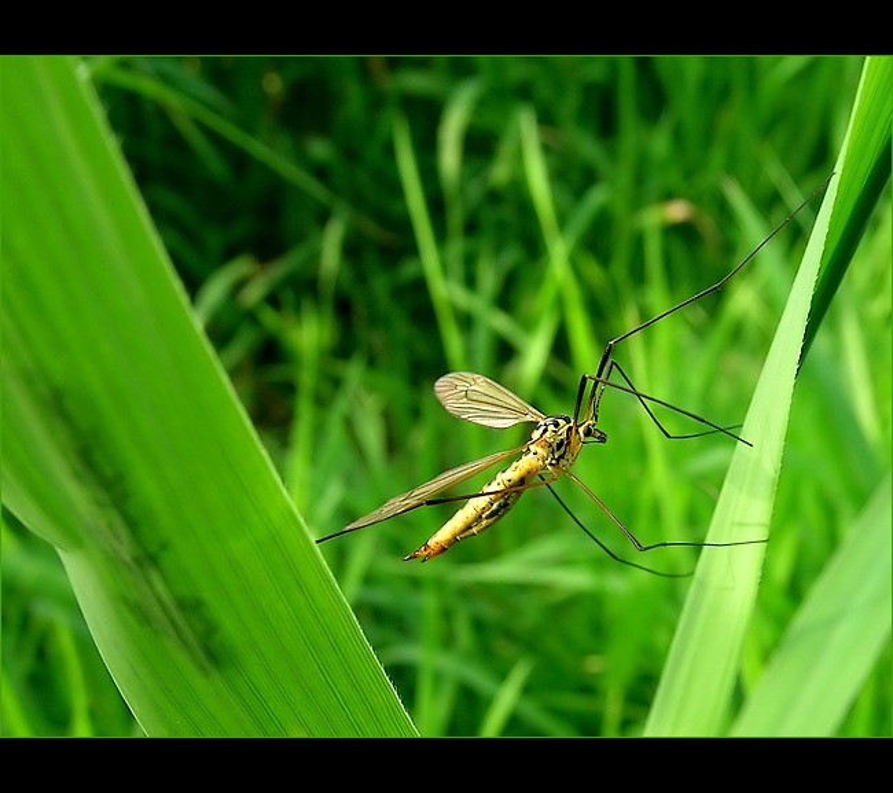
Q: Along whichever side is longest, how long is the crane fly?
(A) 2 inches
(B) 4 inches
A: (A)
